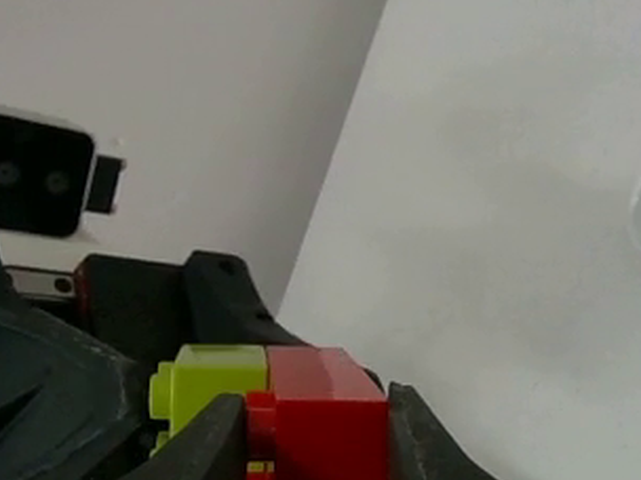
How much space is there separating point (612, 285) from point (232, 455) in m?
0.299

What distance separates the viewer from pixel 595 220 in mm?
402

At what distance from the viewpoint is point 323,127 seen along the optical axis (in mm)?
799

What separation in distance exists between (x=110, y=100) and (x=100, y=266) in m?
0.459

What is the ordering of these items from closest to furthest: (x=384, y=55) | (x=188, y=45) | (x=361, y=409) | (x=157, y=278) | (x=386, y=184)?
(x=361, y=409) < (x=157, y=278) < (x=386, y=184) < (x=384, y=55) < (x=188, y=45)

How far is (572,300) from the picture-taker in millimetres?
398

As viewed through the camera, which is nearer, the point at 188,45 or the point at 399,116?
the point at 399,116

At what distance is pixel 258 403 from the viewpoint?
0.138m

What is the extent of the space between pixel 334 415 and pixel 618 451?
253mm

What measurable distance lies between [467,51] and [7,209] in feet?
1.190

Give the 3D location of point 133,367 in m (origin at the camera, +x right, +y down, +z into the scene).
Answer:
(-0.040, 0.028, 0.181)

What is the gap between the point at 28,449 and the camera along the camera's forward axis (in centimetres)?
19.9

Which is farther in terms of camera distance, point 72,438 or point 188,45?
point 188,45

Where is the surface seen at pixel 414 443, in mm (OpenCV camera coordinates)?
(13, 27, 109)

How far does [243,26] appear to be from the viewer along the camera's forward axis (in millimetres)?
759

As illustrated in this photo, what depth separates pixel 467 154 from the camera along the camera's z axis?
1.736 ft

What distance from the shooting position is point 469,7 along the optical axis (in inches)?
23.31

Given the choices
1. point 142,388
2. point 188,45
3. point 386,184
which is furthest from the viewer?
point 188,45

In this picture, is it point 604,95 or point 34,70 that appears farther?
point 34,70

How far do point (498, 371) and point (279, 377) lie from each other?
0.993 ft

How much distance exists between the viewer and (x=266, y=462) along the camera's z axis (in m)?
0.133

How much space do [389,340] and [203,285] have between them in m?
0.268

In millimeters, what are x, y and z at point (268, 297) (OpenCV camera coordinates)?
(-49, 56, 794)
